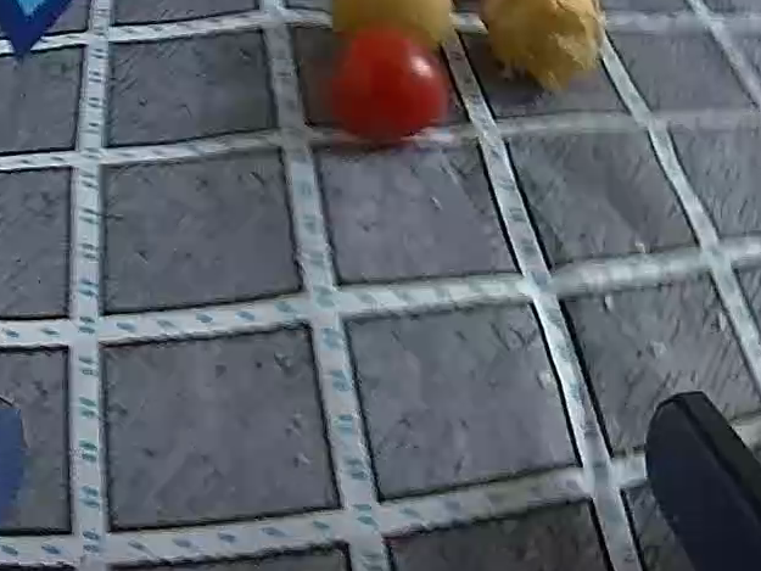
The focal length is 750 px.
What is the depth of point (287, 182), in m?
0.149
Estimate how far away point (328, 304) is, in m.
0.133
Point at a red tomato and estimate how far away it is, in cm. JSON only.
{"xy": [386, 83], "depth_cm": 14.5}
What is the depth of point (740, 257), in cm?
14.7
